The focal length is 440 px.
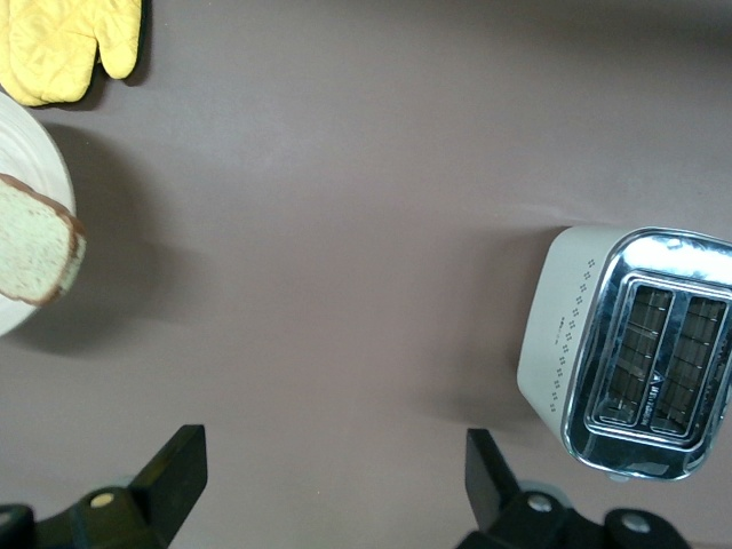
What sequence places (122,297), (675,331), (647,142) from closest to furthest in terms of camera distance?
(675,331), (647,142), (122,297)

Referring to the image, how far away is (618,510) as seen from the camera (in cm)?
10.4

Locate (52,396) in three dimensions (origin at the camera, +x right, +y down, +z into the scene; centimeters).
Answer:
(-46.4, 17.6, 64.2)

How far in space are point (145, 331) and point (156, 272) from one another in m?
0.086

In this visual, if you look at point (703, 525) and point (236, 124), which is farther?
point (703, 525)

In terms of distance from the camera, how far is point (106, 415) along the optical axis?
643 mm

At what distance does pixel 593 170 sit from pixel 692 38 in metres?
0.199

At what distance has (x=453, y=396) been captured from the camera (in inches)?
24.55

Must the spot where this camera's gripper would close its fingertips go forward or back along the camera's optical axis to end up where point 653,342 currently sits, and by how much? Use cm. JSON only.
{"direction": "forward", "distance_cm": 27.1}

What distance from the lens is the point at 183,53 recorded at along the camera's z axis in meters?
0.575

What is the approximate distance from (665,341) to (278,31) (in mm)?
574

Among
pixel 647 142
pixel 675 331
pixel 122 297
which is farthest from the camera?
pixel 122 297

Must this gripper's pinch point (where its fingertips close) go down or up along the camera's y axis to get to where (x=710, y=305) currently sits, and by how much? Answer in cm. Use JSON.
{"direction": "up", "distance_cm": 3.0}

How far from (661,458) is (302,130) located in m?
0.554

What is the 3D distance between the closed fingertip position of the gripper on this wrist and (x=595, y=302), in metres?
0.351

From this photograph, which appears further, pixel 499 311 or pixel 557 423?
pixel 499 311

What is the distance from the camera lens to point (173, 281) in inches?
24.19

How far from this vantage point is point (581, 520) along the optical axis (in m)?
0.106

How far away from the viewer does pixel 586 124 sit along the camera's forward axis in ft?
1.875

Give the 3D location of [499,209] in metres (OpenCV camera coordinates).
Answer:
(0.174, -0.088, 0.589)

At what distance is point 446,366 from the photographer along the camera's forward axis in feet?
2.029

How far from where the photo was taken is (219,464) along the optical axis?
0.647 meters

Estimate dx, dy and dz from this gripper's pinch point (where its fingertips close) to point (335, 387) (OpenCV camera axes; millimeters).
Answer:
(-36, 97, 464)

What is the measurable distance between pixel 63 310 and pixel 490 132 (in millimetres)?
641

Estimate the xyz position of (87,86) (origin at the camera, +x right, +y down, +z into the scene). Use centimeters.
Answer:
(-36.1, -24.4, 56.2)

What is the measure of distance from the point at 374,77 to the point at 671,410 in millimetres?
517
